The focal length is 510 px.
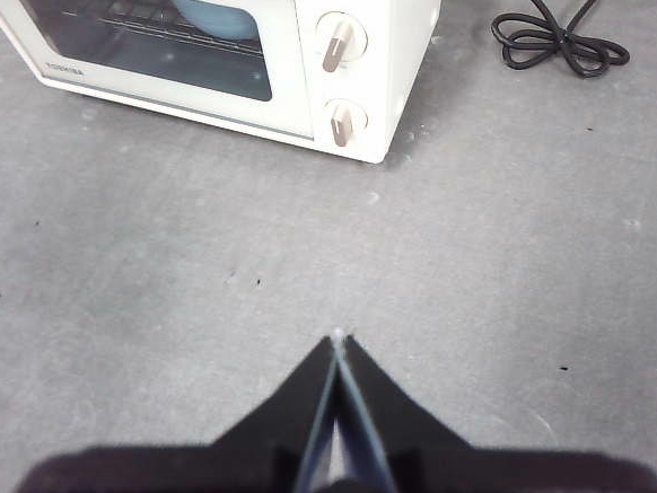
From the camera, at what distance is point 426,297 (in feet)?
1.371

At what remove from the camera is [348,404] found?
10.3 centimetres

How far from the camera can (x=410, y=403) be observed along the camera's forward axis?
0.306ft

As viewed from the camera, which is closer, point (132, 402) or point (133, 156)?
point (132, 402)

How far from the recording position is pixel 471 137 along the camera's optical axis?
1.642ft

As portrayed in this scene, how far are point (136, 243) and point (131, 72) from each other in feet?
0.520

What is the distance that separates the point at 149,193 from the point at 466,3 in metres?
0.425

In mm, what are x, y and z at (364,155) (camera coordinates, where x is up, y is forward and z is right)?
(81, 451, 32)

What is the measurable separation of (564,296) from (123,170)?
0.419m

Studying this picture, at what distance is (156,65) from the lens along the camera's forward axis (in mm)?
473

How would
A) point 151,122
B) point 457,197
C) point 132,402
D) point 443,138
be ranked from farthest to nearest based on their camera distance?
1. point 151,122
2. point 443,138
3. point 457,197
4. point 132,402

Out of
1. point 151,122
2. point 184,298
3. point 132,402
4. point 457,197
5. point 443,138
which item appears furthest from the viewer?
point 151,122

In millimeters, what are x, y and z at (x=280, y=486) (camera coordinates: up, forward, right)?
(-28, 60, -6)

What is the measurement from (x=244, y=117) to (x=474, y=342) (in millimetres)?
285

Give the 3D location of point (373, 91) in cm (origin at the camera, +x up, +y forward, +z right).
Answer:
(11.6, 38.3, 3.4)

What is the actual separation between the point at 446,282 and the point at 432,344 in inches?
2.22

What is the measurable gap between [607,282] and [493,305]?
96mm

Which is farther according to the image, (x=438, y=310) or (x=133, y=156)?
(x=133, y=156)

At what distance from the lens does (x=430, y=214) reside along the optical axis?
0.458 meters

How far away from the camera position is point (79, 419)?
0.385 metres

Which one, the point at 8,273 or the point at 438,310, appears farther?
the point at 8,273

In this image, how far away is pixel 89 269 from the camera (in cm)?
45.0

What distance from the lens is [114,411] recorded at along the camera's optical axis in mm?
386
